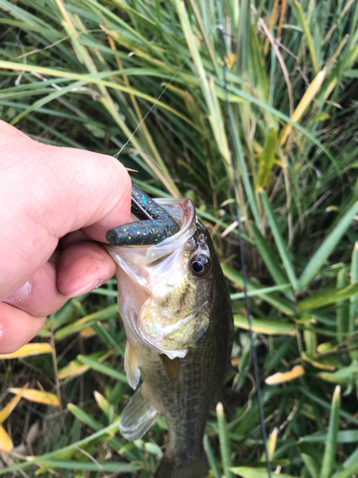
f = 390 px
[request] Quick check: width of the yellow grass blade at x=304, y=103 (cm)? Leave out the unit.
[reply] 1.0
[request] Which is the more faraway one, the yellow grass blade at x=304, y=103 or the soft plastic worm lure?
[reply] yellow grass blade
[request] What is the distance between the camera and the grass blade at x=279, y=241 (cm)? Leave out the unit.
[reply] 43.1
